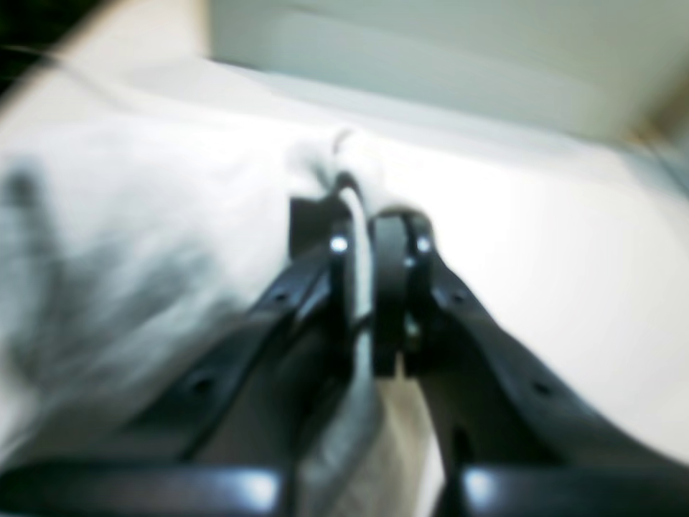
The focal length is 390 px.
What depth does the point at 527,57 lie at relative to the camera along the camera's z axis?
0.590 m

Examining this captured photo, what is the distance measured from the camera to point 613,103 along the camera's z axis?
64.0 centimetres

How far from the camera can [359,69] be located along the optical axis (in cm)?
62.5

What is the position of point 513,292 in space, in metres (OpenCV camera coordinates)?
(0.191, 0.039, 0.427)

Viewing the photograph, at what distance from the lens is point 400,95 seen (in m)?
0.648

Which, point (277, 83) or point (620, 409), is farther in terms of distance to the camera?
point (277, 83)

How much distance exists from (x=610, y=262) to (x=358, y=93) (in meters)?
0.450

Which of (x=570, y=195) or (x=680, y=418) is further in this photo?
(x=570, y=195)

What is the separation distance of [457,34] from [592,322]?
1.473 ft

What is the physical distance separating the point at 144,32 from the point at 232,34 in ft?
0.521

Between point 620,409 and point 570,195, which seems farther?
point 570,195

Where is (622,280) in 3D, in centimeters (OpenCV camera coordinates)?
(35.2, 2.8, 46.8)

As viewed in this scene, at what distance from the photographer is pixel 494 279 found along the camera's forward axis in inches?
17.12

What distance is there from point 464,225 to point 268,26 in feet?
1.382

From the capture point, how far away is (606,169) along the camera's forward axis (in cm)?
62.2

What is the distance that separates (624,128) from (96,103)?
2.769 feet

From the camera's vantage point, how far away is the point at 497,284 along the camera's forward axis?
43.1 centimetres

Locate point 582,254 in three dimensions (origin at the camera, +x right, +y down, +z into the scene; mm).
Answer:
(307, -5, 482)

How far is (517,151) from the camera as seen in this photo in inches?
23.93

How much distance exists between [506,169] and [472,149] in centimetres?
6.0

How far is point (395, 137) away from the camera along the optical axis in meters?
0.580
